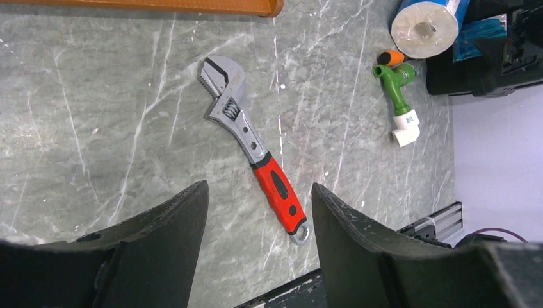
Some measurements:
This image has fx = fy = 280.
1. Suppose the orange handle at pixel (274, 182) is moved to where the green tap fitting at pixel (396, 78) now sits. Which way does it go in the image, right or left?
right
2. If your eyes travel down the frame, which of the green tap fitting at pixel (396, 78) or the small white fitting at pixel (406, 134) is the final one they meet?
the small white fitting
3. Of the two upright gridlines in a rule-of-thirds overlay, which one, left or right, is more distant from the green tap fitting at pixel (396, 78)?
left
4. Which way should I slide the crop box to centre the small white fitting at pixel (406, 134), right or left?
right
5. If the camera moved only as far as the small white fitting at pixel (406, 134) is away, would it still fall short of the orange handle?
no
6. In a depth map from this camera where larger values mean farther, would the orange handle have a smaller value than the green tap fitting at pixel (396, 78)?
yes
